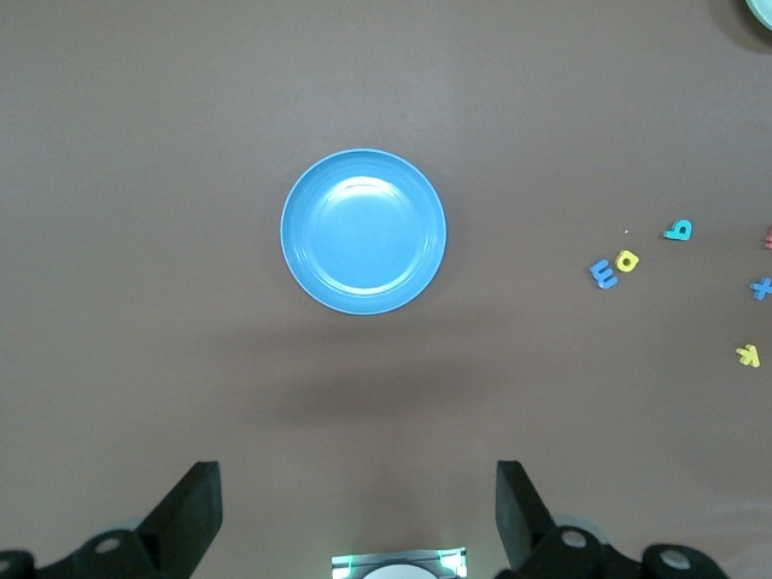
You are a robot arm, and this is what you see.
1. Identify whether the end effector should move up or down in the wrist image to point at the blue plate at x=363, y=217. Answer in a sentence.
To point right at the blue plate at x=363, y=217, the image-frame shift for the gripper is up.
2. How much more must the gripper move forward for its fingers to be level with the blue plate at x=363, y=217? Give it in centimeters. Answer in a sentence.
Ignoring sideways offset, the blue plate at x=363, y=217 is ahead of the fingertips along the gripper's pointing direction by 42.0 cm.
